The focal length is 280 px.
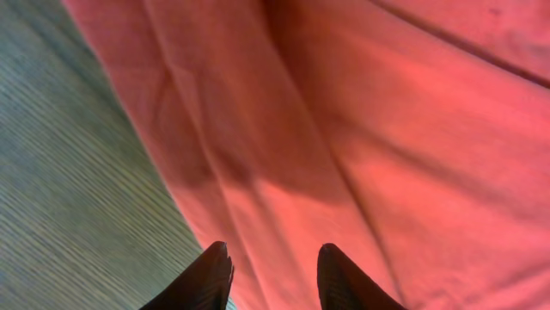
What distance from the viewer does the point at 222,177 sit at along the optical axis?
135mm

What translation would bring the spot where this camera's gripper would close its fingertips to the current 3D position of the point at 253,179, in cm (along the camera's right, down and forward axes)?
(-0.9, -2.2, 4.2)

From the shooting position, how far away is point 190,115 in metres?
0.13

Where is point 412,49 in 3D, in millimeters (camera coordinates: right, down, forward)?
(73, -54, 144)

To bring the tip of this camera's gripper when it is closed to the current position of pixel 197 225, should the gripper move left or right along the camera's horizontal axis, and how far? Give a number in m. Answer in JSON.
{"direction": "left", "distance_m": 0.037}

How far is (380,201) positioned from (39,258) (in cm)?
16.9

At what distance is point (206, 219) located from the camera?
13.6 centimetres

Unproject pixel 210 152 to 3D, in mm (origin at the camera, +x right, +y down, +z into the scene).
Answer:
(-30, -1, 134)

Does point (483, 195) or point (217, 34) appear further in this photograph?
point (483, 195)

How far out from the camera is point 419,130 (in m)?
0.15

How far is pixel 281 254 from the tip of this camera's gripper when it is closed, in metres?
0.05

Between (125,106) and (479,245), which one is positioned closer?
(125,106)

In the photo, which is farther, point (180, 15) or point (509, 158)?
point (509, 158)

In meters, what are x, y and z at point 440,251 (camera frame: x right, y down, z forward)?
(0.091, 0.052, 0.150)

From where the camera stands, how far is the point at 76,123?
5.13 inches

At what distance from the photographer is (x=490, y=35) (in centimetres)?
14.8

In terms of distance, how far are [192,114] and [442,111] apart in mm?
129

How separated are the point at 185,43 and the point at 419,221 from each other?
0.490ft

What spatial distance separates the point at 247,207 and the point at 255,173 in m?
0.02

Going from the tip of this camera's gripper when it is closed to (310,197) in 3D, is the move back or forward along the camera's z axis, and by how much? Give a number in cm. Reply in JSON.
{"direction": "forward", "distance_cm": 4.6}

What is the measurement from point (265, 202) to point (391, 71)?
93 millimetres

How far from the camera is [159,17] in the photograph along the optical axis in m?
0.13

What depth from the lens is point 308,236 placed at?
0.14 meters

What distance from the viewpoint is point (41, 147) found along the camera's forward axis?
129mm
